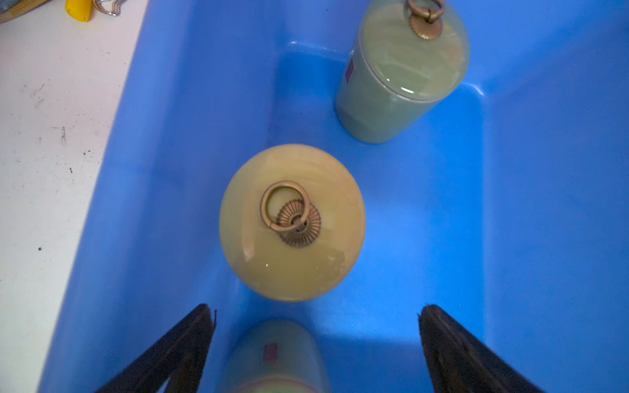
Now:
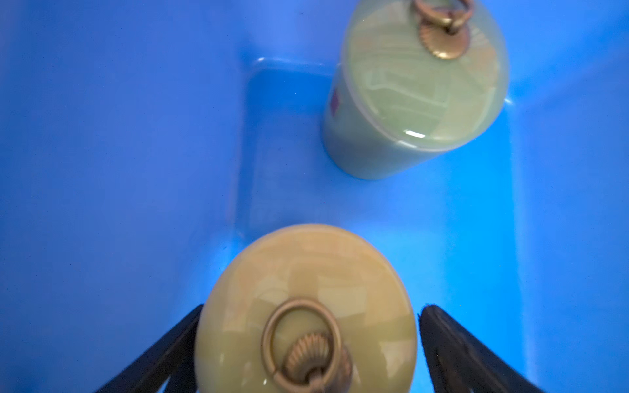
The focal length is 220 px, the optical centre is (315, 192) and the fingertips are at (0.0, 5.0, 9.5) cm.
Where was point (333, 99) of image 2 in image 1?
[348, 69]
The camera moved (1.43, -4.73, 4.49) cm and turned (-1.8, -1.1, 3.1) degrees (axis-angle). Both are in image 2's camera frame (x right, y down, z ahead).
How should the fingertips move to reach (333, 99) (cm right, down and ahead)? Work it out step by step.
Match in image 1: (348, 69)
Lens distortion: small, but non-square pixels can throw off triangulation
Depth ≈ 12.6 cm
Right of the camera ≈ 1.0 cm
Down from the camera ≈ -5.0 cm
Offset = (right, down, depth) - fingertips = (1.0, -5.0, 12.6) - (0.0, 5.0, 9.5) = (1.0, -10.0, 3.1) cm
Would the fingertips close on that exact spot? no
